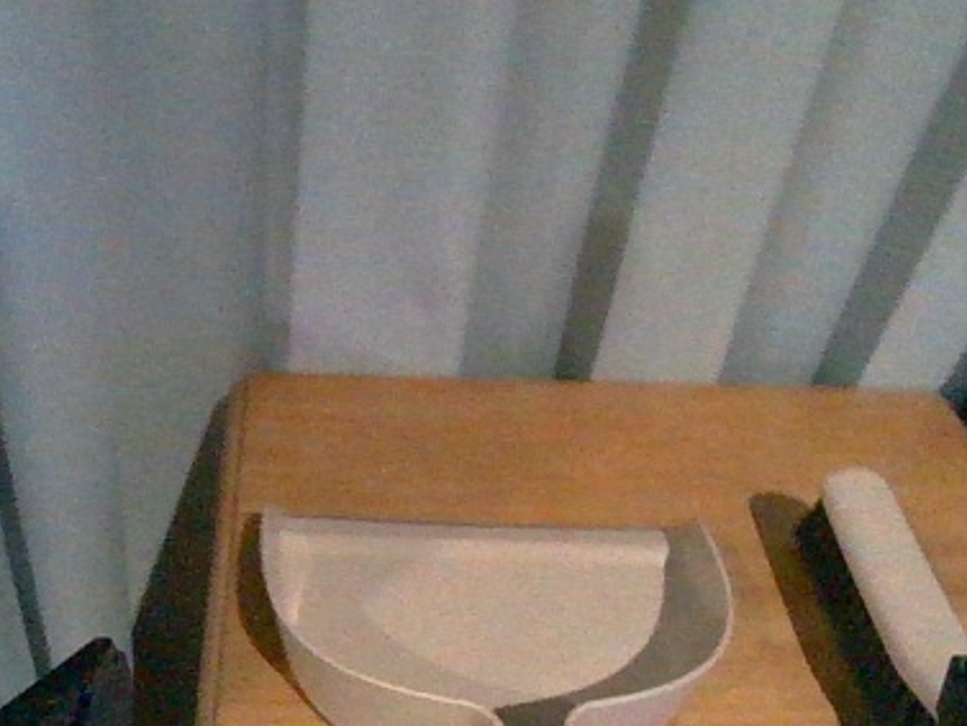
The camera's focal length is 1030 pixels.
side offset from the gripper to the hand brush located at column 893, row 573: Right 205 mm
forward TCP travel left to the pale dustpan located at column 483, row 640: 322 mm
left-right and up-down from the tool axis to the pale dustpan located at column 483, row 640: Right 12 mm, down 258 mm
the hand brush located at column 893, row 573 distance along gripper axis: 315 mm
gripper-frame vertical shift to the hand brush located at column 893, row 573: Down 213 mm
